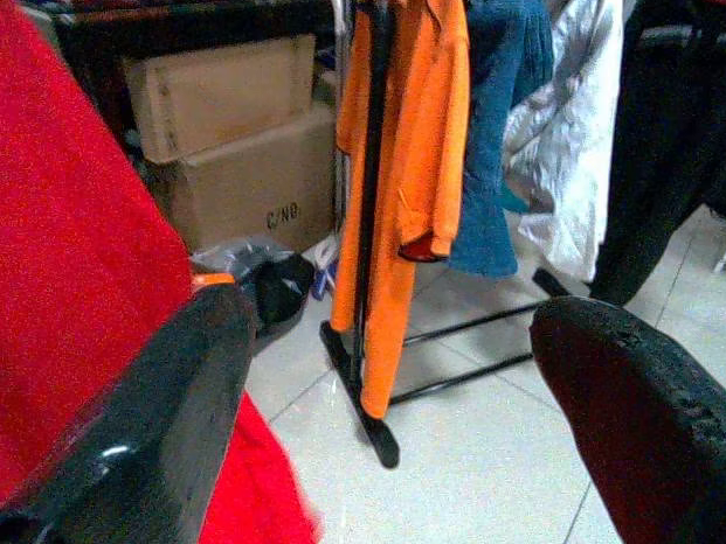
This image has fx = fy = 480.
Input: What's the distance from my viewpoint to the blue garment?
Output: 54.4 cm
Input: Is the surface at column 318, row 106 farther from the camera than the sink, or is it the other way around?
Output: There isn't a sink in this view.
